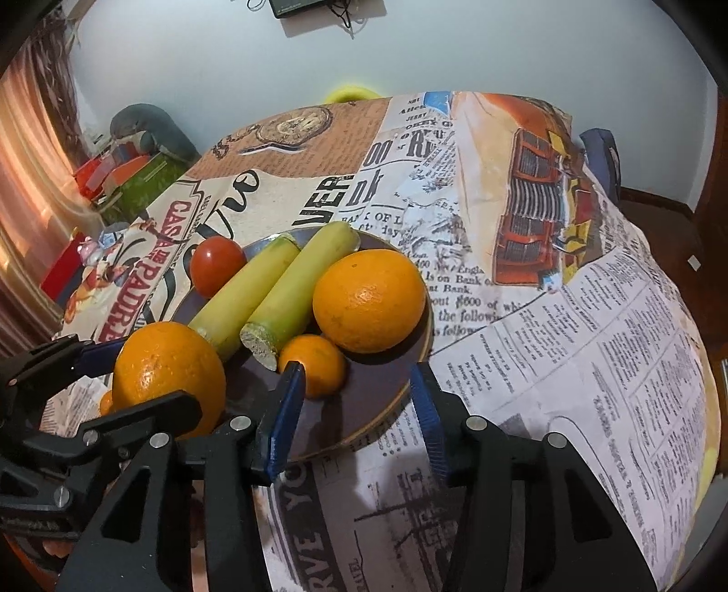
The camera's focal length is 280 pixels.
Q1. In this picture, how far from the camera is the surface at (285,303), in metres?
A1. Roughly 0.160 m from the viewpoint.

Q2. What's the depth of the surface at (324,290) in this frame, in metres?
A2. Roughly 0.151 m.

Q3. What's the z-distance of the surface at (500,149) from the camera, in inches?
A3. Depth: 9.3 in.

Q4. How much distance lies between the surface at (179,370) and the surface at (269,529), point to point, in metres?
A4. They're about 0.095 m apart.

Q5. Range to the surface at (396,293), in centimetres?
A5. Roughly 13.5 cm.

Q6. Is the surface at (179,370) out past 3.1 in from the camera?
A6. Yes.

